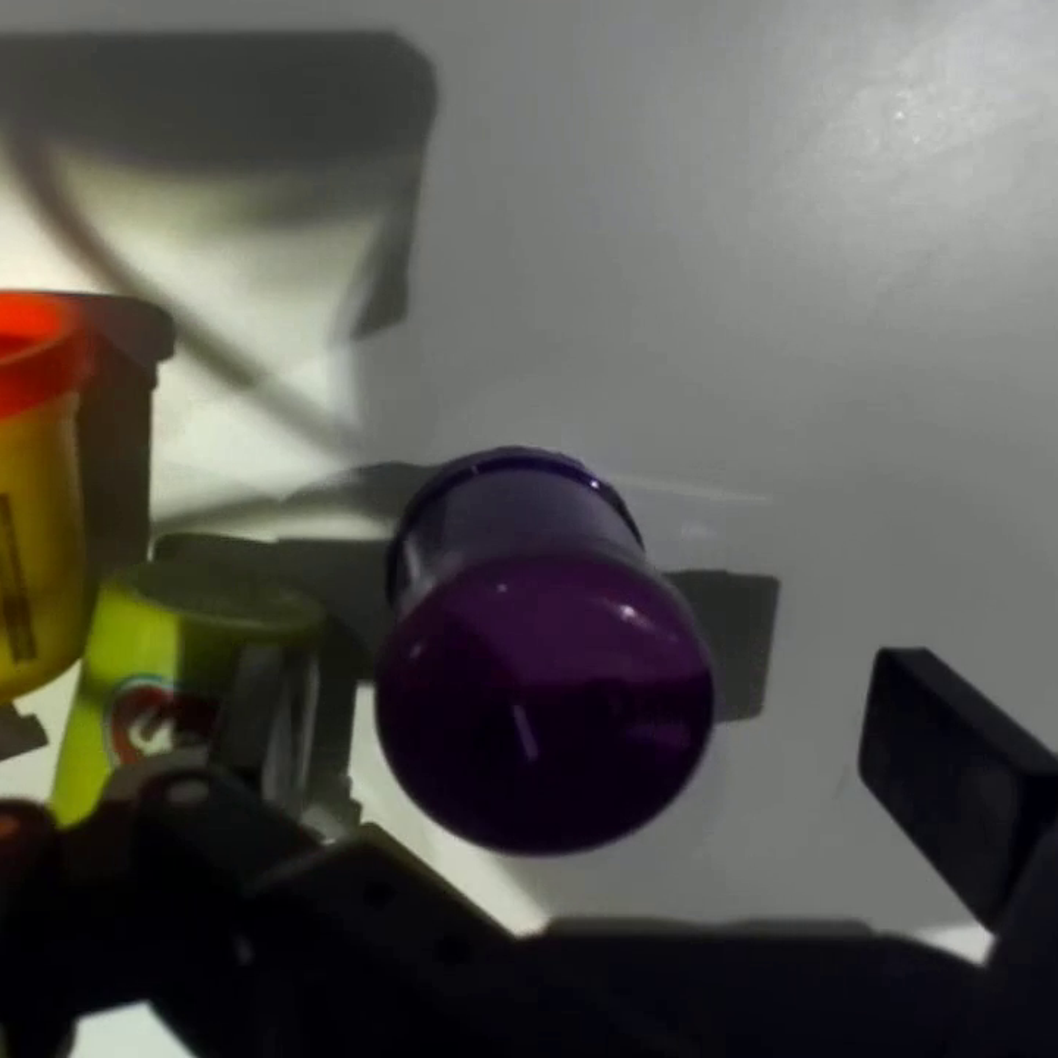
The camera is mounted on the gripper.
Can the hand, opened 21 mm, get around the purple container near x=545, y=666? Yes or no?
no

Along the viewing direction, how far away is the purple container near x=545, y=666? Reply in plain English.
The range from the camera to the purple container near x=545, y=666 is 0.143 m.

